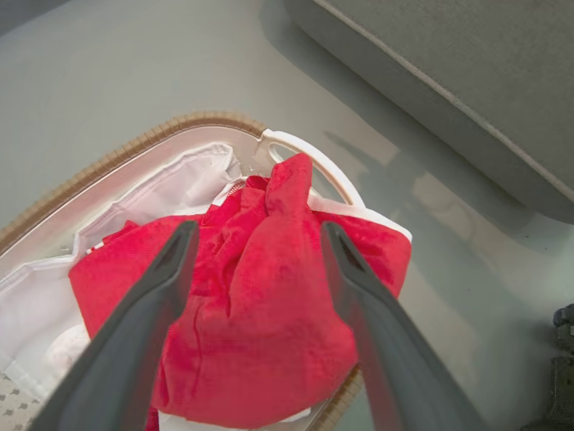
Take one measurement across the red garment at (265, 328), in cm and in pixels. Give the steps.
Real span: about 16.0 cm
Edge pixels: (217, 206), (298, 411)
Span in pixels = sqrt((298 - 217)^2 + (411 - 206)^2) = 220 px
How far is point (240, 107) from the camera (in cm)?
43.0
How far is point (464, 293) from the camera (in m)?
0.38
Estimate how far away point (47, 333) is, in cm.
23.9
